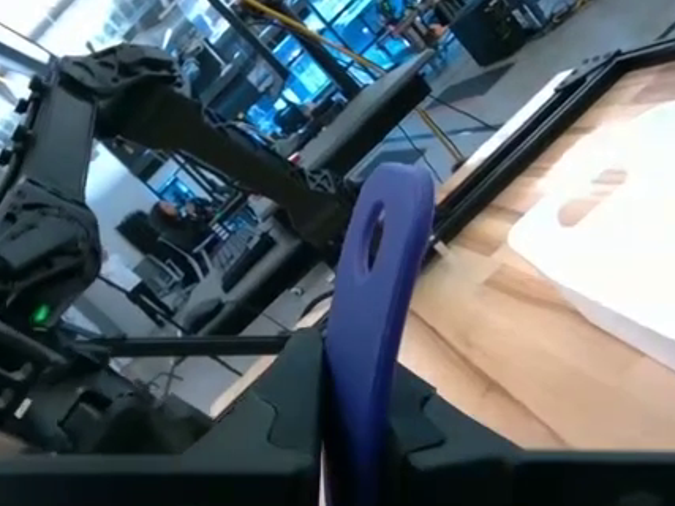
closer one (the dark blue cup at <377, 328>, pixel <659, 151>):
dark blue cup at <377, 328>
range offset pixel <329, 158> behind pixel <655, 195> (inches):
23.8
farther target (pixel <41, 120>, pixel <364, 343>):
pixel <41, 120>
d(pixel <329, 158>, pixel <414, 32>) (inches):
168.3
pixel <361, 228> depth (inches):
3.6
